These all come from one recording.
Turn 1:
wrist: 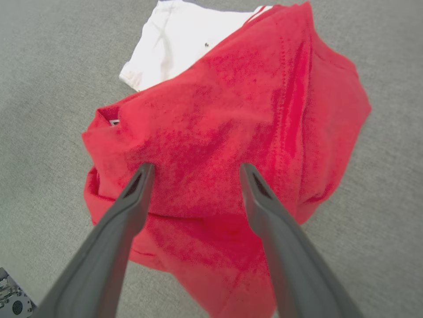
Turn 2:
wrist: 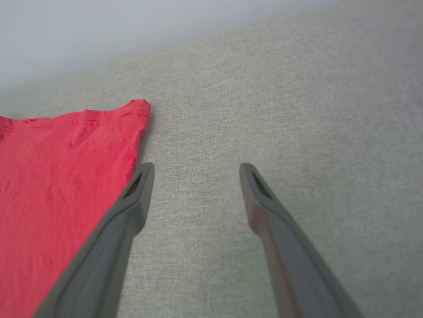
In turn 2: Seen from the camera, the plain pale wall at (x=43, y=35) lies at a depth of 37.6 centimetres.
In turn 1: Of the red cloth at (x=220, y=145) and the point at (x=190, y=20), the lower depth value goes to the red cloth at (x=220, y=145).
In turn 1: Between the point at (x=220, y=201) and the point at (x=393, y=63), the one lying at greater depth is the point at (x=393, y=63).
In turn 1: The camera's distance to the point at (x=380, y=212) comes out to 16.0 centimetres.
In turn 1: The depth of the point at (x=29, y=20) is 29.3 centimetres.
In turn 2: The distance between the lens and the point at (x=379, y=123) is 17.4 centimetres.
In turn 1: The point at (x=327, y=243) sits 15.8 centimetres from the camera.
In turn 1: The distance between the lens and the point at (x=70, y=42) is 25.8 centimetres.
